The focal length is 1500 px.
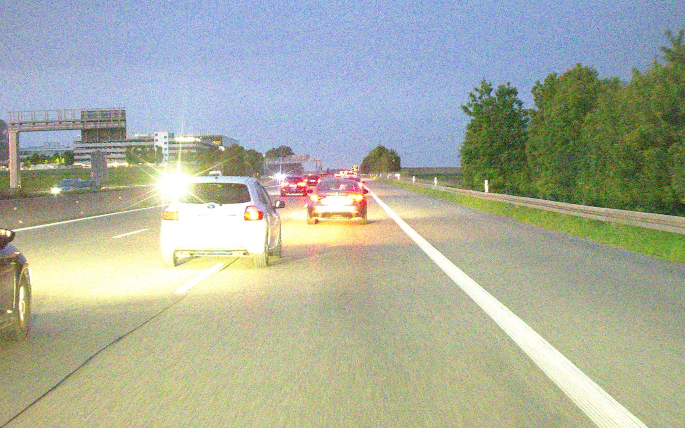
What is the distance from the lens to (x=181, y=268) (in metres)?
24.5

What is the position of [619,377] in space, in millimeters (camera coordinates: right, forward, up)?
(2110, 11453, -1241)

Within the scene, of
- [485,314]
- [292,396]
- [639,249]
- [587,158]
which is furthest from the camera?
[587,158]

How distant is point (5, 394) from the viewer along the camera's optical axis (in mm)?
10495

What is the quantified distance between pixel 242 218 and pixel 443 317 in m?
7.23

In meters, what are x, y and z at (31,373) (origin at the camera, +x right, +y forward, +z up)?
(-2.40, 11.63, -1.22)

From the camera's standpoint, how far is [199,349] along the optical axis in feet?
43.9

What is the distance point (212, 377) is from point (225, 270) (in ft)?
42.4

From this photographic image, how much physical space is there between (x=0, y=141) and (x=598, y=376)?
4098 cm

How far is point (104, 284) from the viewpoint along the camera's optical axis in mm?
21269

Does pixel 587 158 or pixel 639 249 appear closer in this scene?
pixel 639 249

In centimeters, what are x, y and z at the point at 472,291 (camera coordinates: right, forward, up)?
(171, 1978, -102)

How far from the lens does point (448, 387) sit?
10.9 meters

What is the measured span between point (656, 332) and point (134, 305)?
636 centimetres

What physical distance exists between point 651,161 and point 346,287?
24.9 m

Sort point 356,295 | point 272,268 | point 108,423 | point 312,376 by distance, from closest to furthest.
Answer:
1. point 108,423
2. point 312,376
3. point 356,295
4. point 272,268

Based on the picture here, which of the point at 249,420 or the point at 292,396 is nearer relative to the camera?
the point at 249,420

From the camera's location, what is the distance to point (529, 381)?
1116 cm

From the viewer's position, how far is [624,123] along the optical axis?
4803 cm

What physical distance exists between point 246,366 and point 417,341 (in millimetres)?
2203

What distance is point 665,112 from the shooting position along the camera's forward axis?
142ft

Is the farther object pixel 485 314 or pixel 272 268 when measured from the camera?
pixel 272 268

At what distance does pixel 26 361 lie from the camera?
12414 mm
